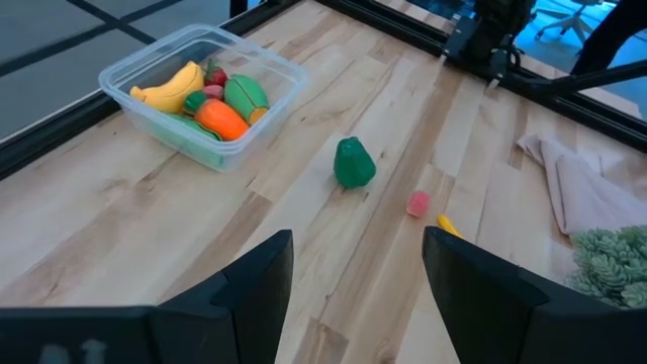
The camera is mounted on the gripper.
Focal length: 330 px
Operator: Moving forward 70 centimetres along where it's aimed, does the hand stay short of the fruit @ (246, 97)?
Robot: No
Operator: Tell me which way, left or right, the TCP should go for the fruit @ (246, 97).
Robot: Left
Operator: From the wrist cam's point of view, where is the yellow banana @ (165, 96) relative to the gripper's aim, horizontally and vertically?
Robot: Left: 19.6 centimetres / up: 2.4 centimetres
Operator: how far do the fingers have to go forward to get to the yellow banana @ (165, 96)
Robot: About 28.9 centimetres
